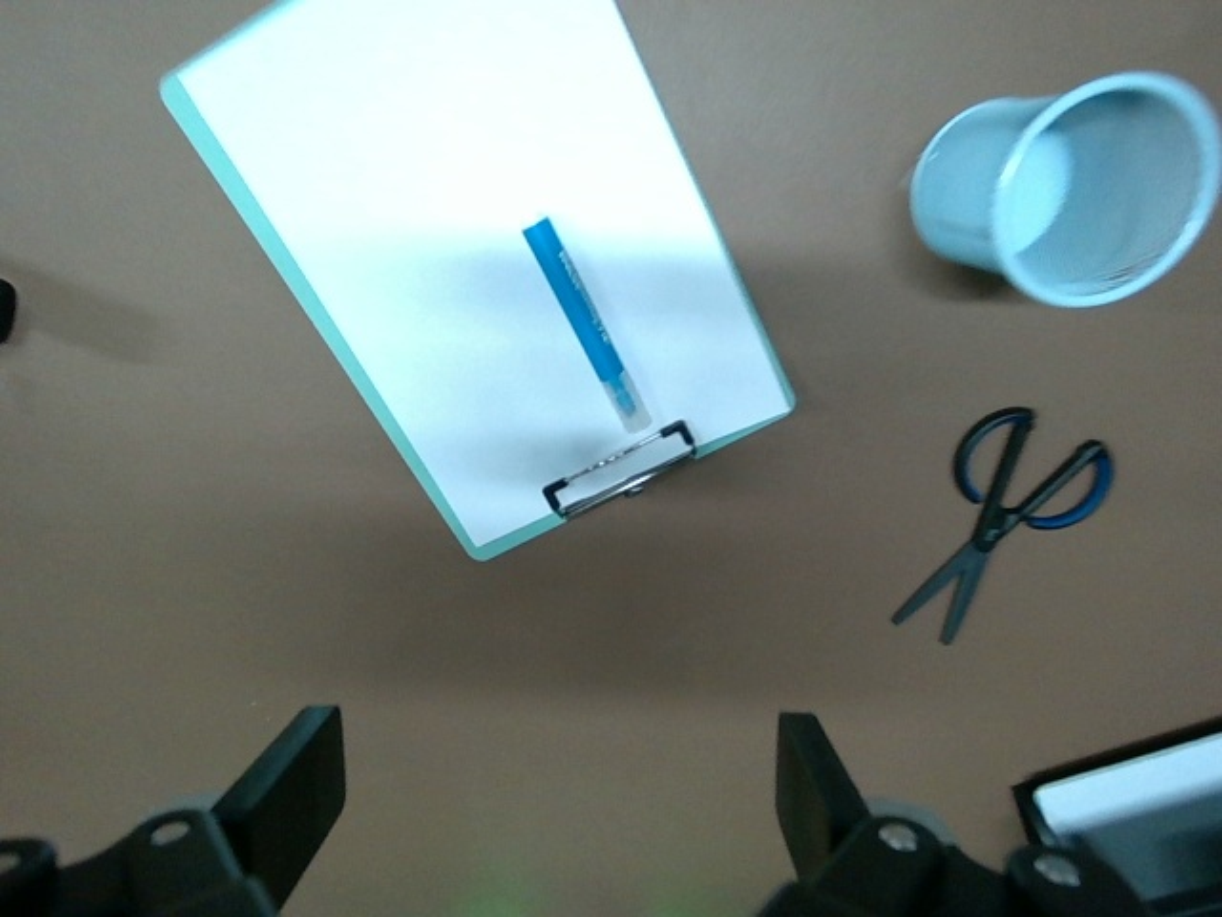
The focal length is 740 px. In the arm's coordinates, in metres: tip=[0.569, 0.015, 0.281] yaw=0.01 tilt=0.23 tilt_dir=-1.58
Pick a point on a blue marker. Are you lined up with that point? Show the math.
Blue marker: pixel (554, 258)
Spot straight below the gripper: (592, 400)
Gap right in the image ≈ -0.018 m
Gap up in the image ≈ 0.081 m
Image right, in the arm's axes = (cos(yaw), sin(yaw)) = (cos(0.01), sin(0.01)) = (1.000, 0.010)
Image up, in the arm's axes = (-sin(yaw), cos(yaw)) = (-0.010, 1.000)
Move = gap right · image right + gap up · image up = -0.018 · (1.000, 0.010) + 0.081 · (-0.010, 1.000) = (-0.019, 0.081) m
New position = tip + move = (0.569, 0.015) + (-0.019, 0.081) = (0.550, 0.096) m
Length of the move = √((-0.019)² + 0.081²) = 0.083 m
Lined up (within 0.02 m)? 0.083 ≥ 0.02, so no
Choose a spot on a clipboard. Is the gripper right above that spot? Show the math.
Clipboard: pixel (388, 142)
Spot straight below the gripper: (592, 400)
Gap right in the image ≈ -0.103 m
Gap up in the image ≈ 0.140 m
Image right, in the arm's axes = (cos(yaw), sin(yaw)) = (cos(0.01), sin(0.01)) = (1.000, 0.010)
Image up, in the arm's axes = (-sin(yaw), cos(yaw)) = (-0.010, 1.000)
Move = gap right · image right + gap up · image up = -0.103 · (1.000, 0.010) + 0.140 · (-0.010, 1.000) = (-0.104, 0.139) m
New position = tip + move = (0.569, 0.015) + (-0.104, 0.139) = (0.465, 0.154) m
Length of the move = √((-0.104)² + 0.139²) = 0.174 m
Lined up (within 0.02 m)? 0.174 ≥ 0.02, so no
